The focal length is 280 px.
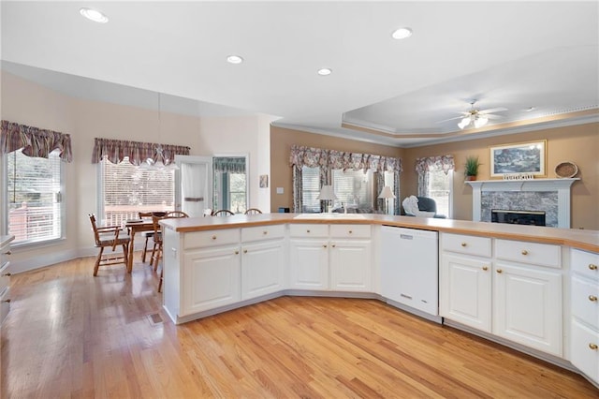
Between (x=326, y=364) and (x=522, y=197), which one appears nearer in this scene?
(x=326, y=364)

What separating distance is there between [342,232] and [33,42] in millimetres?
3231

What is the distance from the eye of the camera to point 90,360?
199 cm

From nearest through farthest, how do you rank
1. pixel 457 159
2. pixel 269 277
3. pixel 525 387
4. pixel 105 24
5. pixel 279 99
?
pixel 525 387, pixel 105 24, pixel 269 277, pixel 279 99, pixel 457 159

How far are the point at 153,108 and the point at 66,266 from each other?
3349 millimetres

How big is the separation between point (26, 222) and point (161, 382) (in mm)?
4430

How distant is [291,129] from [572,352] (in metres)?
4.83

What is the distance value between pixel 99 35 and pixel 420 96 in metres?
4.27

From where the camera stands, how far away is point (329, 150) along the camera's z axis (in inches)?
239

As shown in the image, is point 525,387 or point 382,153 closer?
point 525,387

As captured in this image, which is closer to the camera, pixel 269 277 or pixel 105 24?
pixel 105 24

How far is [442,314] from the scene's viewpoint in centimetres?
246

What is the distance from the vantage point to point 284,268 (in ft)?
10.3

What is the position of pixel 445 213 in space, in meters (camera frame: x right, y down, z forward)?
(3.86, 0.36, 7.25)

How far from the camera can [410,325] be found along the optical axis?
8.23 ft

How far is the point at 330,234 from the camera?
10.1 ft

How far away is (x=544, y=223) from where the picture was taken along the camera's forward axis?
562 cm

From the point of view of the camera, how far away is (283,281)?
3135 millimetres

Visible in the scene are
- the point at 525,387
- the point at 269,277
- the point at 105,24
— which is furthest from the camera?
the point at 269,277

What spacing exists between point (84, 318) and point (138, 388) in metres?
1.44

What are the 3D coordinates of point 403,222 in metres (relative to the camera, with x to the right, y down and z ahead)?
(1.07, 0.23, 2.81)

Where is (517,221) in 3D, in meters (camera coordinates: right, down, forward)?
(4.75, 0.48, 6.00)

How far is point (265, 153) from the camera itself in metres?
5.48
